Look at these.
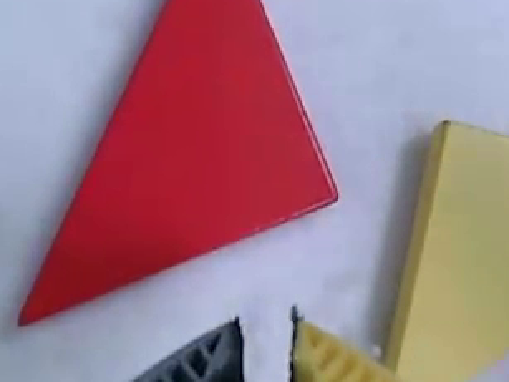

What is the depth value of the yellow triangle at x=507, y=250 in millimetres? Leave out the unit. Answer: 153
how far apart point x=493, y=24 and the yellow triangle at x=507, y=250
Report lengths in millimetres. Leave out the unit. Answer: 52
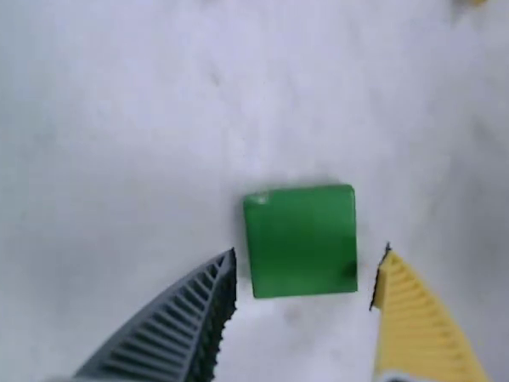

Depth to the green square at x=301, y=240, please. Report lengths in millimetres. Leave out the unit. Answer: 124
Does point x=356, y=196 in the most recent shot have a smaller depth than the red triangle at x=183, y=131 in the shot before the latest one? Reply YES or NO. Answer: YES
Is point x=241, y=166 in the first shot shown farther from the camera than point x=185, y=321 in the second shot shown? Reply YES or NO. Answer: YES
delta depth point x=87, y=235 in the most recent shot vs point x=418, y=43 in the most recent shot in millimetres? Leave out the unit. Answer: 20
